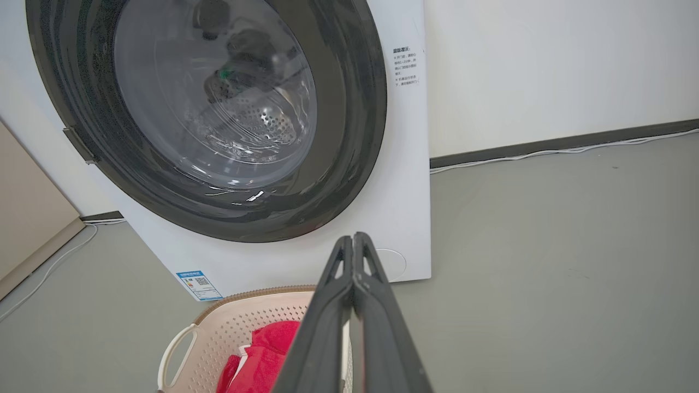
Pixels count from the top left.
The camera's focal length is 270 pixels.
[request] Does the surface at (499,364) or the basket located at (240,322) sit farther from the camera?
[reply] the basket located at (240,322)
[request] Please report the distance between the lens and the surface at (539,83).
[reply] ~95.8 cm
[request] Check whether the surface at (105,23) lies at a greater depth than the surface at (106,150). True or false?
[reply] false
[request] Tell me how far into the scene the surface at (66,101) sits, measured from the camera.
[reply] ~39.6 cm
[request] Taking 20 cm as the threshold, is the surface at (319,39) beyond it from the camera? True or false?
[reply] true
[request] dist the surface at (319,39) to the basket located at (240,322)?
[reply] ~54.9 cm
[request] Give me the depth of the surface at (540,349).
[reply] ~49.4 cm
